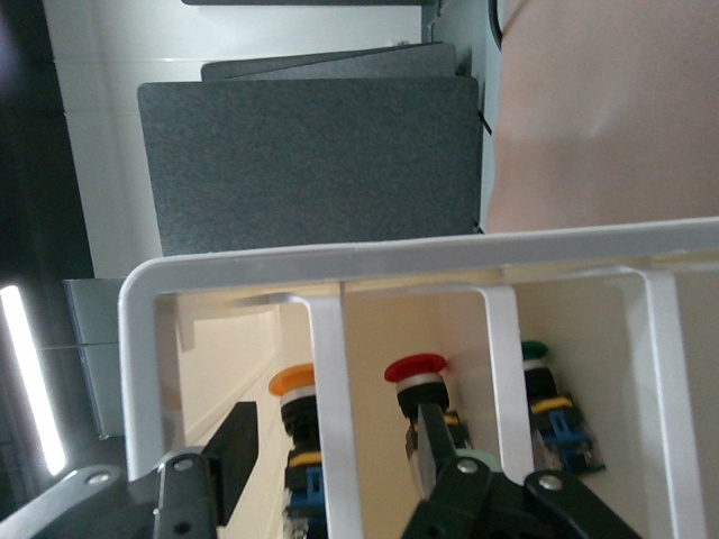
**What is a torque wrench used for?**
A torque wrench is used to tighten bolts or nuts to a specific torque.

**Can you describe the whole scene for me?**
A white bin with dividers holds push-button switches with orange, red and green caps, each in its own compartment. Two dark gripper fingers reach in from the bottom of the view. Behind the bin are gray panels, a pinkish surface and a bright strip light on the left.

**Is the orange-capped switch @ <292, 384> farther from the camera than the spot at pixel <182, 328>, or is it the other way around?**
the orange-capped switch @ <292, 384>

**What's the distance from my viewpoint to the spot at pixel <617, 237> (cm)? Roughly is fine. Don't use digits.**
sixteen centimetres

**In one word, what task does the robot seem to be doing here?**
Sorting

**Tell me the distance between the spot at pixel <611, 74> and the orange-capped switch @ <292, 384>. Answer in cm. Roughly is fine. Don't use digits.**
thirty-three centimetres

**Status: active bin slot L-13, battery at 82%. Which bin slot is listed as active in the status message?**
The active bin slot is L-13.

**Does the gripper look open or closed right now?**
The gripper looks open, with its two fingers spread apart.

